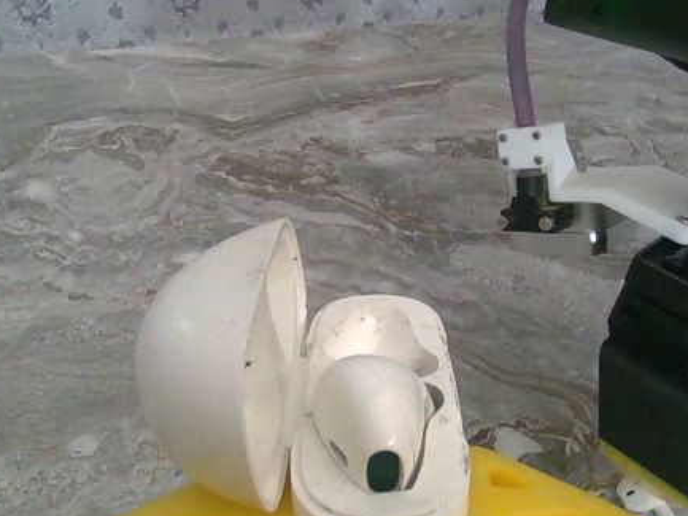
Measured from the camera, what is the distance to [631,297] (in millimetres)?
198

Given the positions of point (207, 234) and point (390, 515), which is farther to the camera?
point (207, 234)

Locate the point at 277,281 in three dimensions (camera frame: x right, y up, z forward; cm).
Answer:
(-0.9, -0.3, 8.3)

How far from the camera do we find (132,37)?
0.525 m

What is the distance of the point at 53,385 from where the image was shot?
26.9cm

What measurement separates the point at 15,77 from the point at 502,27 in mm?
444

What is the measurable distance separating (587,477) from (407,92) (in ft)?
1.080

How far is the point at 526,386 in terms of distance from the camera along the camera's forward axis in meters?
0.297

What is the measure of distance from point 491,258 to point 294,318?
293 mm

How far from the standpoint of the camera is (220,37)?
1.830ft

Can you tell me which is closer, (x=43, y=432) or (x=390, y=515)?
(x=390, y=515)

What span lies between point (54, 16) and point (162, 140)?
0.173 metres

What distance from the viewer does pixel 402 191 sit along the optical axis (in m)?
0.401

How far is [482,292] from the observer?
13.40 inches

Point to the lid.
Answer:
(215, 369)

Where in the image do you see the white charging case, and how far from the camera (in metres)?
[377,508], 0.063 metres

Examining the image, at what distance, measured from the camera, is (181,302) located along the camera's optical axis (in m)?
0.072

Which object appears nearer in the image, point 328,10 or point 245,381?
point 245,381

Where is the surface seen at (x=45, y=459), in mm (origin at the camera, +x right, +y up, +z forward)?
(-116, -78, 245)
